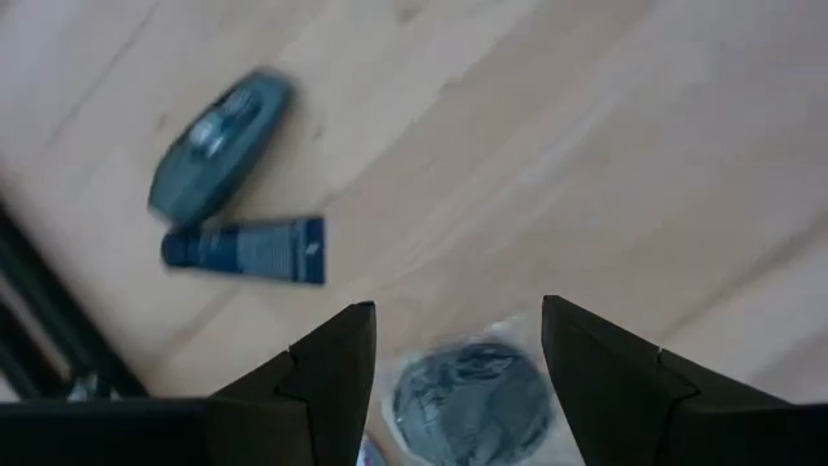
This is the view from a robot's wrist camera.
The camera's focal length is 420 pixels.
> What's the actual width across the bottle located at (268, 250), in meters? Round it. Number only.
0.03
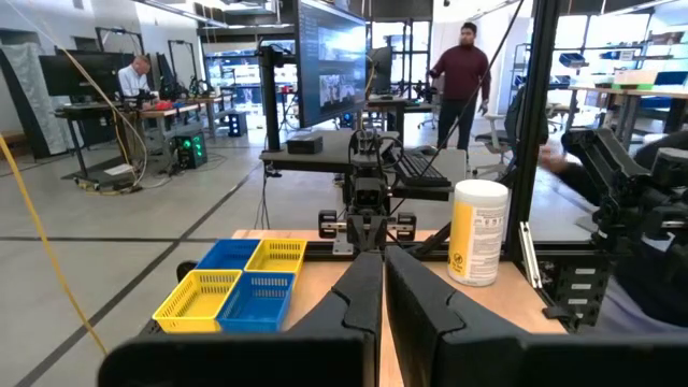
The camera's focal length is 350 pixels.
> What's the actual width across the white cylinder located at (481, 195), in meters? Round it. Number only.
0.10
